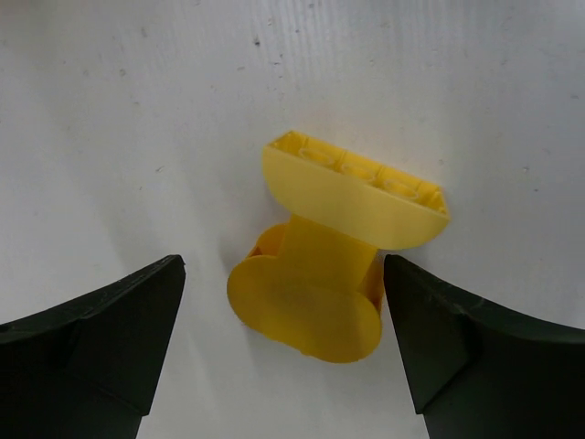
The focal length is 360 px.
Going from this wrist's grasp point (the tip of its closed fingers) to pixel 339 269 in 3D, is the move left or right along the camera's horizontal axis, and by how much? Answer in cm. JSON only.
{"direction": "right", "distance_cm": 2.0}

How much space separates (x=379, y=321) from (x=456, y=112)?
0.255 ft

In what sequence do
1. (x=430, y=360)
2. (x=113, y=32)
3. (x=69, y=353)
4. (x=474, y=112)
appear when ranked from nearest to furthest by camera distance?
(x=69, y=353) → (x=430, y=360) → (x=474, y=112) → (x=113, y=32)

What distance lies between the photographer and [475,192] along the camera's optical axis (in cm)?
13.3

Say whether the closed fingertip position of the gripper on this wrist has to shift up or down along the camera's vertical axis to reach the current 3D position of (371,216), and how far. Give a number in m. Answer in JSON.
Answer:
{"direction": "up", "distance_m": 0.019}

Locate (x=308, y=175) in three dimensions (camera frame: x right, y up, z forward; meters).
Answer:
(0.004, 0.014, 0.104)

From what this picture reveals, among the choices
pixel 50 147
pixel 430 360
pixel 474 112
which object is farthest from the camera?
pixel 50 147

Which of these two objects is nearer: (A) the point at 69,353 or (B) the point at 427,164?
(A) the point at 69,353

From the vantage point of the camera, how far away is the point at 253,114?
144 mm

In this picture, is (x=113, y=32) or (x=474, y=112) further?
(x=113, y=32)

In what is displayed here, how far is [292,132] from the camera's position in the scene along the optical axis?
0.138 metres

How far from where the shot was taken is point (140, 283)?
0.362 feet

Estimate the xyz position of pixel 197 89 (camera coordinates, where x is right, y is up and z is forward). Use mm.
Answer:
(-40, 56, 146)

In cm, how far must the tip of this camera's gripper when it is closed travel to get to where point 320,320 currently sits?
3.0

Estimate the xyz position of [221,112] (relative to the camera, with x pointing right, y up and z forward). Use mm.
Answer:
(-30, 46, 147)

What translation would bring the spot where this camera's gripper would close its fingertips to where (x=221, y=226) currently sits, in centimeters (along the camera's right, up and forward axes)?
(-2.9, 1.5, 2.0)

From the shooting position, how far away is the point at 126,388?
101 millimetres

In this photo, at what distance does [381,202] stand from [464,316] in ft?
0.123

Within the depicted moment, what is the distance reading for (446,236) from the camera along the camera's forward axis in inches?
5.61

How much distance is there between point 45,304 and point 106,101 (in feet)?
0.500

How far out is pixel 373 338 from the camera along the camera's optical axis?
130 millimetres

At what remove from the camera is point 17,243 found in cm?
21.6

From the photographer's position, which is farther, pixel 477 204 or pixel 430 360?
pixel 477 204

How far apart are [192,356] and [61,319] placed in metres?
0.143

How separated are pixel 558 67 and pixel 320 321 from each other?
0.376 feet

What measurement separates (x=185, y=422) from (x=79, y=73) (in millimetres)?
222

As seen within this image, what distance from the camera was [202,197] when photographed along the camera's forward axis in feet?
0.546
